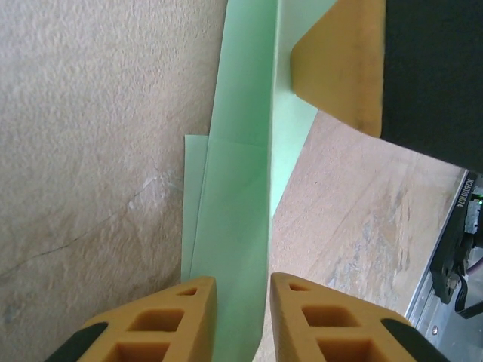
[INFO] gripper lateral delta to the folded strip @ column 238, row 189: 1 millimeter left
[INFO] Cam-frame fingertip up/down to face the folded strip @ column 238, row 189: Up
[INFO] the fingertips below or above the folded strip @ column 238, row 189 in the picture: Below
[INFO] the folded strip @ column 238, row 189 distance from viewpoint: 99 millimeters
